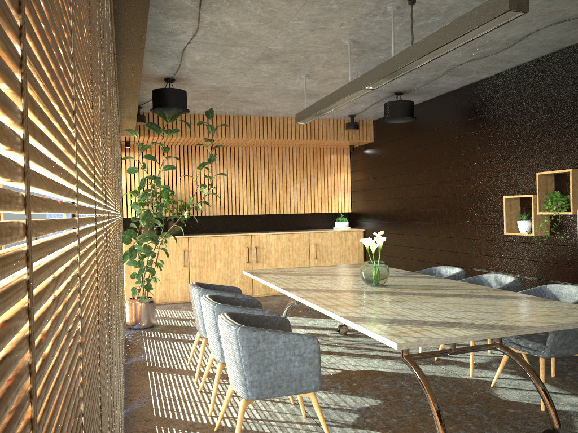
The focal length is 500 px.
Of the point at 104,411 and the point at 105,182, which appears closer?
the point at 104,411

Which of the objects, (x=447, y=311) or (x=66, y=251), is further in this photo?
(x=447, y=311)

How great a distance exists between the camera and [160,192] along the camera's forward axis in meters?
10.2

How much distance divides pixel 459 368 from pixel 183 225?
6030mm

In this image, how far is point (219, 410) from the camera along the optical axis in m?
4.28

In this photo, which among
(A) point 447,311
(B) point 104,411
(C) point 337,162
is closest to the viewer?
(B) point 104,411

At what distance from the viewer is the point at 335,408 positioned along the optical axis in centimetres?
427

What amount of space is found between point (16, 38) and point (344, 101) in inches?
213

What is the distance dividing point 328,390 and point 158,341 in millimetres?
2883

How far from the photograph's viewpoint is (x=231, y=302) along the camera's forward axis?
15.8 ft

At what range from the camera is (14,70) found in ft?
0.95

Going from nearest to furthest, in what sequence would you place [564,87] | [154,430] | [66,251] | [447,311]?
[66,251], [447,311], [154,430], [564,87]

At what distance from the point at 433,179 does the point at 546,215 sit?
95.4 inches

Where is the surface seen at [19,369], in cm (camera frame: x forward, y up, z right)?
(28, -8, -15)

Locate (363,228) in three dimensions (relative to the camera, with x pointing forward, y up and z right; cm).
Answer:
(1072, -26, 159)

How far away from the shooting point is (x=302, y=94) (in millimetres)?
7731

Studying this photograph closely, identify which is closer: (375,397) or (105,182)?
(105,182)

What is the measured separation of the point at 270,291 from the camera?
10045mm

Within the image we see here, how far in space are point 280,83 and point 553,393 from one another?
497 centimetres

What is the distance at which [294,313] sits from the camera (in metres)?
8.29

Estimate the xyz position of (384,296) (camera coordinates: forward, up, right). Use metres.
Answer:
(4.35, -0.70, 0.83)

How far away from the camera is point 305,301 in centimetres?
427

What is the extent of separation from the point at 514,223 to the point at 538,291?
179 centimetres
